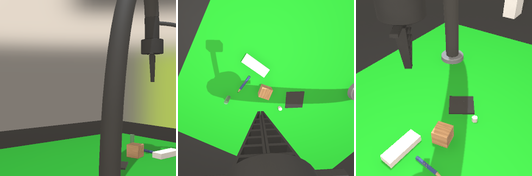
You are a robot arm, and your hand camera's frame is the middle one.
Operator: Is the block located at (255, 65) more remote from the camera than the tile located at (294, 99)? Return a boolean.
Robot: False
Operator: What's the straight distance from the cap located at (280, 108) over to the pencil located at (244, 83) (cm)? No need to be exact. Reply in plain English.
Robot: Roughly 19cm in a straight line.
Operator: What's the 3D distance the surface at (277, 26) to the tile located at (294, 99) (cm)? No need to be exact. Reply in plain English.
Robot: Looks like 30cm.
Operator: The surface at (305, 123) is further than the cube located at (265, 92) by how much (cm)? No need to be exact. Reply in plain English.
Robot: About 13cm.
